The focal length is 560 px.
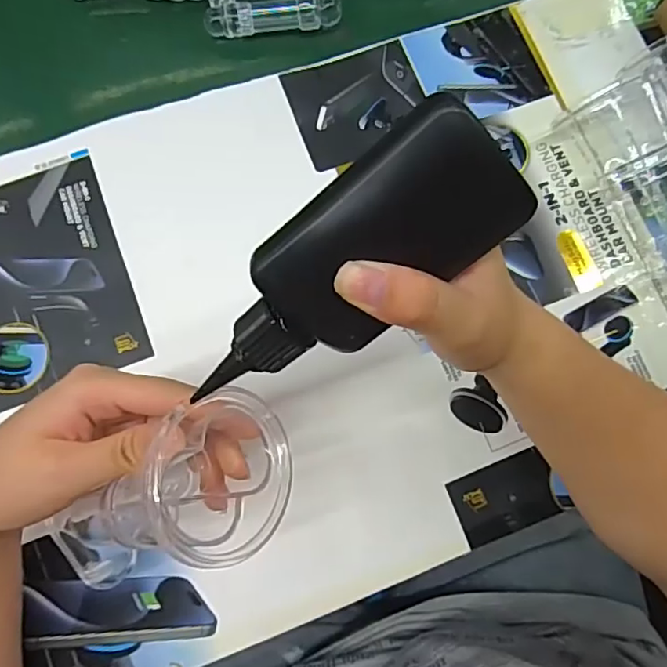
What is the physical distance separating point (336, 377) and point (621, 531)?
17.7cm

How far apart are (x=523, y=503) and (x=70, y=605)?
0.267m

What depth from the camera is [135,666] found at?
327mm

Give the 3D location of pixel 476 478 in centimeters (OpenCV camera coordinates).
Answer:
(8.8, 8.8, 35.1)

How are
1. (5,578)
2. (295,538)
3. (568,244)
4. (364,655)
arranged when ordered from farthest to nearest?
(364,655) → (568,244) → (295,538) → (5,578)

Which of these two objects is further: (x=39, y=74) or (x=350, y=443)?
(x=39, y=74)

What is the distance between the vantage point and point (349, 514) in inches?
13.53

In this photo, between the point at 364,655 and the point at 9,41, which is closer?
the point at 364,655

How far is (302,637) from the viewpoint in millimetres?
472

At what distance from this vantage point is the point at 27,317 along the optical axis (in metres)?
0.357

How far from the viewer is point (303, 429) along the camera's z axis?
348mm

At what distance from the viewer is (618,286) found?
375 millimetres

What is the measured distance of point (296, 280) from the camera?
192 millimetres

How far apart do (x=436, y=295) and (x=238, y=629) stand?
0.250m

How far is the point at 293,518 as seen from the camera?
13.45 inches

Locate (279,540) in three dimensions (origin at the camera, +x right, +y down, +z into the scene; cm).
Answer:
(-3.1, 11.9, 34.0)

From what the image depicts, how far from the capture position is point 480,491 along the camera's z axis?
0.350m

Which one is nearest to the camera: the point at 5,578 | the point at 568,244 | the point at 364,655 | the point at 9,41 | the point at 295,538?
the point at 5,578

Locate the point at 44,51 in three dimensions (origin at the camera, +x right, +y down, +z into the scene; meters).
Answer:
(-0.259, -0.254, 0.492)

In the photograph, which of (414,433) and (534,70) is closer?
(414,433)

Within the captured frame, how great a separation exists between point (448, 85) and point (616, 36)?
0.437 ft

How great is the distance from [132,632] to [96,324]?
0.179m

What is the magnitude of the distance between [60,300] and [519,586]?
40.1cm
